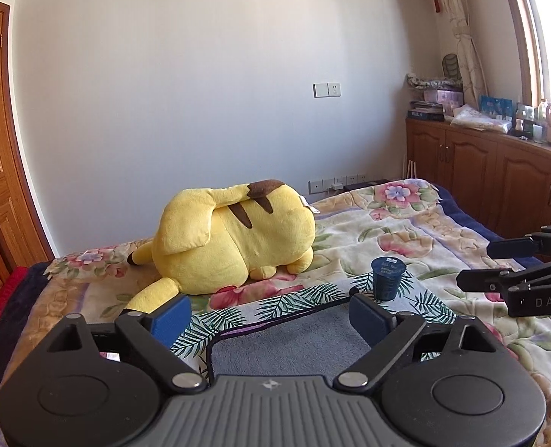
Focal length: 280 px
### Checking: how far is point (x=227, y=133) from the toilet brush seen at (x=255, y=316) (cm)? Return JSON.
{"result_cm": null}

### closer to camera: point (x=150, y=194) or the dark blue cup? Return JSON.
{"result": "dark blue cup"}

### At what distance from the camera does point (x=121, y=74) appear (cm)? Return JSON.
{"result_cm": 120.2}

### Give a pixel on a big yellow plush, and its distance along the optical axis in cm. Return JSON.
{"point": [236, 239], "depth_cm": 60.7}

